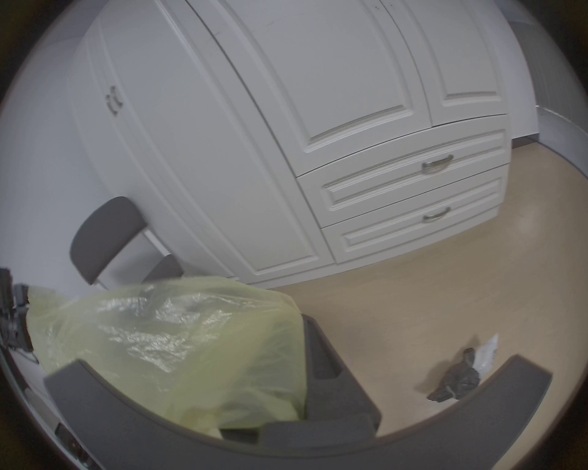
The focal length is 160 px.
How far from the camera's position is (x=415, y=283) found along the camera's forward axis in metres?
0.458

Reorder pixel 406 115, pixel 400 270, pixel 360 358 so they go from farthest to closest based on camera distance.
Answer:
pixel 400 270 > pixel 360 358 > pixel 406 115

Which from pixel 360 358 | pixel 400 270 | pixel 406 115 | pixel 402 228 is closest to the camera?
pixel 406 115

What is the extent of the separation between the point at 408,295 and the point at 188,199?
0.815 meters

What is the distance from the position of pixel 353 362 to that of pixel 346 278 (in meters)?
0.321

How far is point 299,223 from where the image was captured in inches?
19.82

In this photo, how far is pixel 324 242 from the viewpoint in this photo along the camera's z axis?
546 millimetres

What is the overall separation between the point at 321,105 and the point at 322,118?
3.0cm

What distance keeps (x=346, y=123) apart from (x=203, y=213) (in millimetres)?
514

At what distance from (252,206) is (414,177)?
486 mm

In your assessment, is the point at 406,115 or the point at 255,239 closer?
the point at 406,115

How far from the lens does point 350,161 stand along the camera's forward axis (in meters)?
0.365

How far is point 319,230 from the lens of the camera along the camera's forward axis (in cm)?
51.5

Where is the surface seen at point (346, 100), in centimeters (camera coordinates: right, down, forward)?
(11.9, -30.5, 28.1)

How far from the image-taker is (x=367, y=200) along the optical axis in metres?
0.427

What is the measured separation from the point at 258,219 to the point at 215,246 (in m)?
0.244

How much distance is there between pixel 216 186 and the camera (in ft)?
1.446

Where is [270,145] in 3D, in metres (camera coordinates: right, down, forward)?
(-0.057, -0.226, 0.362)

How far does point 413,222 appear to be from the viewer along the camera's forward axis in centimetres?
45.4

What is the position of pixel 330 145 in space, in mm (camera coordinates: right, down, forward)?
(91, -220, 348)

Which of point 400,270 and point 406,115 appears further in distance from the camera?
point 400,270

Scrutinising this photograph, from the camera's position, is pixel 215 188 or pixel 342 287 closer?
pixel 215 188

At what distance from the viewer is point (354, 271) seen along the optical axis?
630mm
